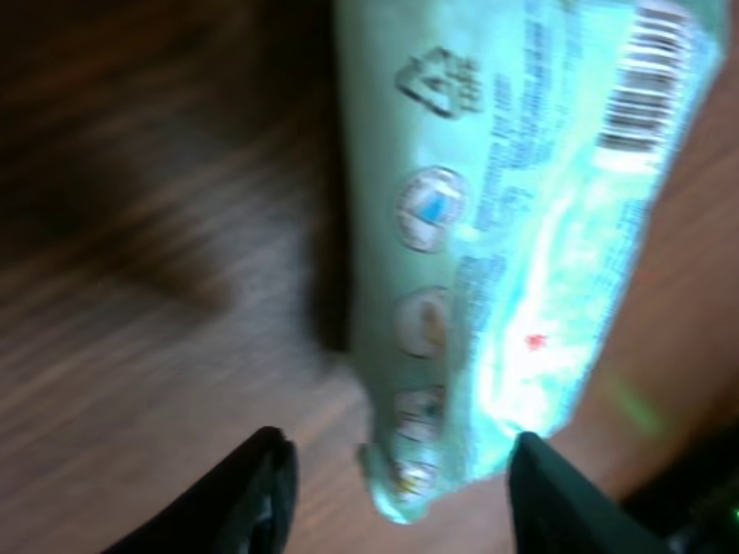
From the hand's current position, the teal crinkled plastic snack packet is to the right.
To center on the white barcode label, the arm must translate right.
For the fingertips to be even with the white barcode label, the arm must advance 2 cm.
To be level with the teal crinkled plastic snack packet, the gripper must still advance 1 cm.
